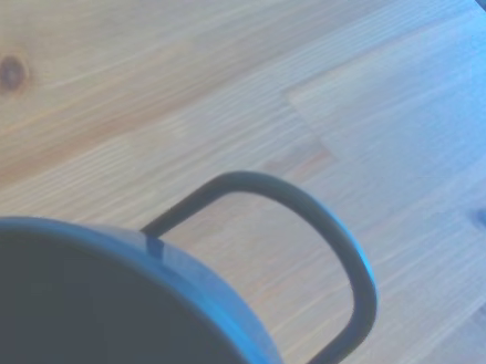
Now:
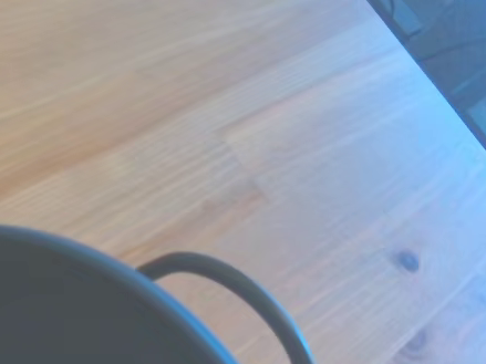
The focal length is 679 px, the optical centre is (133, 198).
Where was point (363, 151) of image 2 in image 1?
[437, 108]
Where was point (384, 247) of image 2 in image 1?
[462, 205]
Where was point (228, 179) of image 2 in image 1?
[293, 138]
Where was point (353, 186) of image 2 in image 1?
[427, 144]
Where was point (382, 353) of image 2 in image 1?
[461, 311]
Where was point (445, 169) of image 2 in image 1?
out of view
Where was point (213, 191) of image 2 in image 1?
[277, 150]
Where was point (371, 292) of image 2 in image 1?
[448, 250]
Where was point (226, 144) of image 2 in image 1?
[291, 104]
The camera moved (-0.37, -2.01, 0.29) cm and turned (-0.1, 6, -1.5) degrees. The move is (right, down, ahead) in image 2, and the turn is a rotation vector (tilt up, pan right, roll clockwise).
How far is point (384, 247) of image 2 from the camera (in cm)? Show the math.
Same point in image 1: (462, 205)
Lens distortion: small
With the camera's turn undone = (462, 205) rotated by (0.1, -6, 1.5) degrees = (378, 211)
Disparity in y = 211 - 247 = -36 px
Pixels from centre = 211 - 198 = 13 px
Depth = (focal length * move down - pixels from centre * move ahead) / disparity = (679 * (-2.01) - 13 * 0.29) / (-36) = (-1364.79 - 3.77) / (-36) = -1368.56 / (-36) = 38.0 cm
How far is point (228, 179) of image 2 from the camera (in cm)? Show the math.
Same point in image 1: (293, 138)
Lens distortion: small
With the camera's turn undone = (293, 138) rotated by (0.1, -6, 1.5) degrees = (221, 141)
Disparity in y = 141 - 179 = -38 px
Pixels from centre = 141 - 198 = -57 px
Depth = (focal length * move down - pixels from centre * move ahead) / disparity = (679 * (-2.01) - (-57) * 0.29) / (-38) = (-1364.79 - (-16.53)) / (-38) = -1348.26 / (-38) = 35.5 cm
